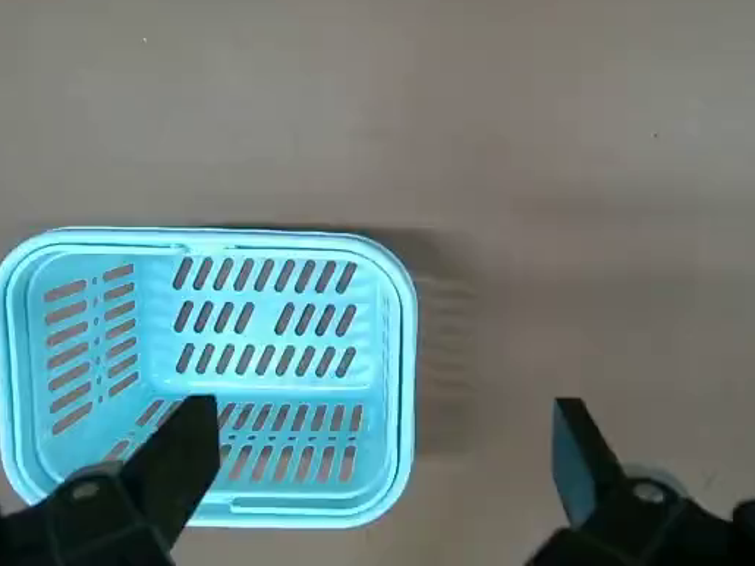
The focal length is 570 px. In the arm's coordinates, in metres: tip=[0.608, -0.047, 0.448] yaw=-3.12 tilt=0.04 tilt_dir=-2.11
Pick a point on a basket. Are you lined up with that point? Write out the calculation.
Basket: at (405, 374)
Where the gripper would land: (409, 231)
Offset right in the image ≈ -0.001 m
Offset up in the image ≈ -0.091 m
Image right, in the arm's axes = (cos(yaw), sin(yaw)) = (cos(-3.12), sin(-3.12)) = (-1.000, -0.022)
Image up, in the arm's axes = (-sin(yaw), cos(yaw)) = (0.022, -1.000)
Move = offset right × image right + offset up × image up = -0.001 × (-1.000, -0.022) + (-0.091) × (0.022, -1.000) = (-0.001, 0.091) m
New position = tip + move = (0.608, -0.047) + (-0.001, 0.091) = (0.607, 0.044) m
Length of the move = √((-0.001)² + 0.091²) = 0.091 m
Lined up (within 0.02 m)? 0.091 ≥ 0.02, so no
